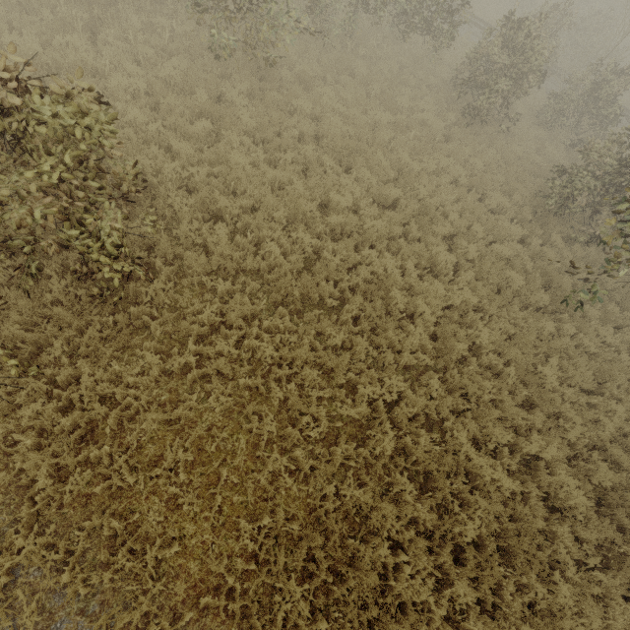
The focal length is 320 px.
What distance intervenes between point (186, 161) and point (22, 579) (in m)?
7.95

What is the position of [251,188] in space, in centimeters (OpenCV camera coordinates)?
(-162, -323, 803)

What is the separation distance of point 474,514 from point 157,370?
616 cm

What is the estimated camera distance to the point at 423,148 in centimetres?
1190

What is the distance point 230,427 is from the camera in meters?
5.54

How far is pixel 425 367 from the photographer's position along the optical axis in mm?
7445

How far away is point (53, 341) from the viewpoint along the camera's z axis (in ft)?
17.0

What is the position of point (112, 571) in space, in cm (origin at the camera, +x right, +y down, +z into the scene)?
(-272, 344, 423)

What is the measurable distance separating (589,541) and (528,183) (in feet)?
38.9

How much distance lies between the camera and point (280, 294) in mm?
6789

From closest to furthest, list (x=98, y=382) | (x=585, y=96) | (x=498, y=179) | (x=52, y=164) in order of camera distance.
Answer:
(x=52, y=164)
(x=98, y=382)
(x=498, y=179)
(x=585, y=96)

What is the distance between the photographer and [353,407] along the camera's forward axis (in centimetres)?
633

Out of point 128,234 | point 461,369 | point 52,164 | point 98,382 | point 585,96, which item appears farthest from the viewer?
point 585,96

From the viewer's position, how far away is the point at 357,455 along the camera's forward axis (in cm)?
594

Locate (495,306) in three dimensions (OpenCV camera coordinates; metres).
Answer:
(4.84, -0.22, 8.44)

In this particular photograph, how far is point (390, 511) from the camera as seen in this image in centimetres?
548

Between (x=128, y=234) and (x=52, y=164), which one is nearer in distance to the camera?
(x=52, y=164)

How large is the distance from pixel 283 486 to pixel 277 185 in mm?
6967

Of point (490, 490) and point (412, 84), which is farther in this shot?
point (412, 84)

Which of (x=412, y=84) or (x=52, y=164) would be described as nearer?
(x=52, y=164)

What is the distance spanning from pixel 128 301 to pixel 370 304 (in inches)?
197

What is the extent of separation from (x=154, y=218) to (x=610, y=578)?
453 inches

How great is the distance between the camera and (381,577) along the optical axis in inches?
204
